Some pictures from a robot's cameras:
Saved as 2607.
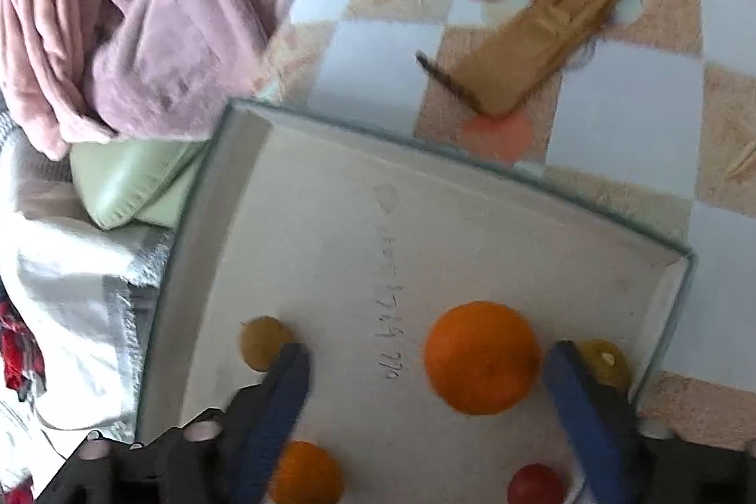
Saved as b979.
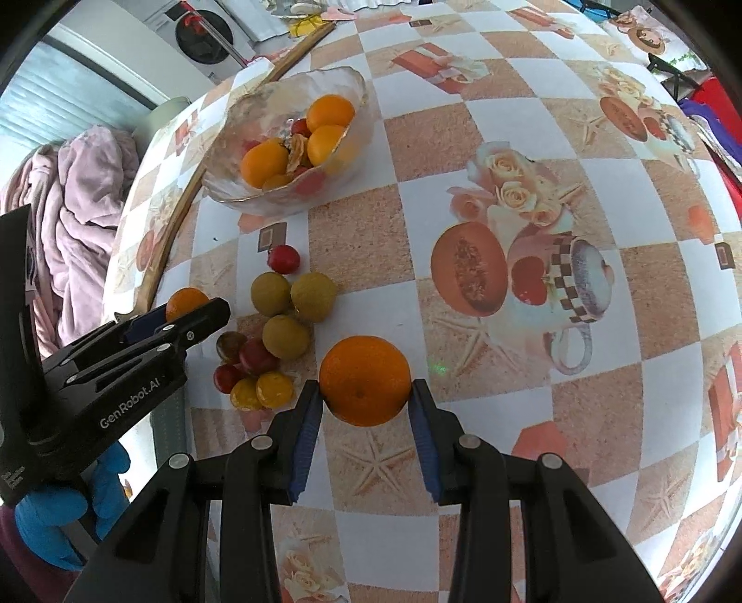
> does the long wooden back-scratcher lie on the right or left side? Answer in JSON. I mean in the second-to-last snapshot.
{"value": "right"}
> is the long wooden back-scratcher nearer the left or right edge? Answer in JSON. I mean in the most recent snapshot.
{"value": "left"}
